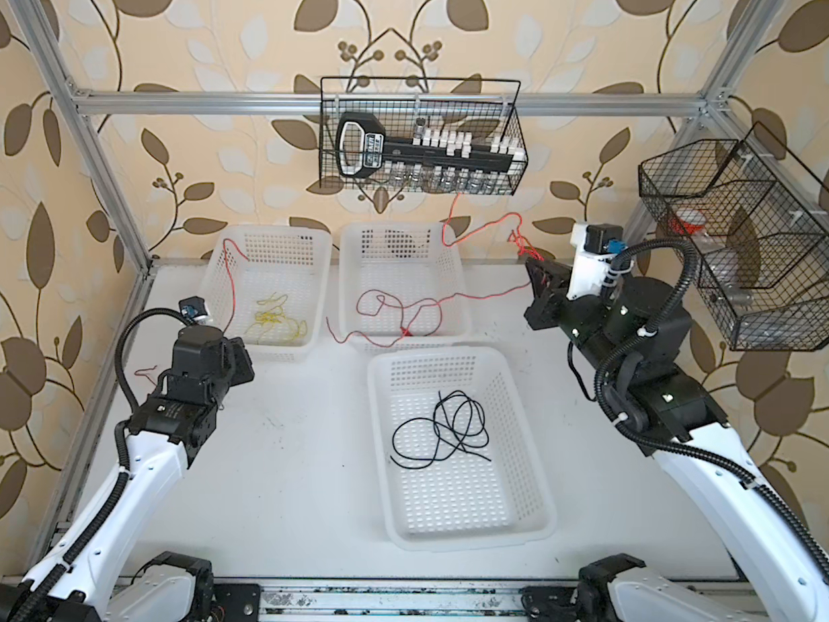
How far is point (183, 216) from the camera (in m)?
1.159
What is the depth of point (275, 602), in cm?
76.4
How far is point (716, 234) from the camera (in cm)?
84.4
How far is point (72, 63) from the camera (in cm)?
89.9
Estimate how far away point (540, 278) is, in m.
0.669
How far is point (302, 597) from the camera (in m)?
0.769
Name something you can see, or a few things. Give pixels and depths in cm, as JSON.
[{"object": "black cable", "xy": [456, 425], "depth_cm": 93.0}, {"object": "red capped item", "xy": [688, 222], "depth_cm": 81.6}, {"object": "black tool with handle", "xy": [364, 148], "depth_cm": 85.3}]
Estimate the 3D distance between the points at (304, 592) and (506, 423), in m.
0.440
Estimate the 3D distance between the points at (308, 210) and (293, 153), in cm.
14.5
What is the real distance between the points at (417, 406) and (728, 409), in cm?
56.0
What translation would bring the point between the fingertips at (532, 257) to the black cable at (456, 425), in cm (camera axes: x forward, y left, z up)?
24.5, 5.3, -28.8
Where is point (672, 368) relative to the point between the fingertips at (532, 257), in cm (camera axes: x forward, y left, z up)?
-15.1, -9.4, -13.7
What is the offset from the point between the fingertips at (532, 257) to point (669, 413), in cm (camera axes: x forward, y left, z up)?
-19.7, -6.2, -17.6
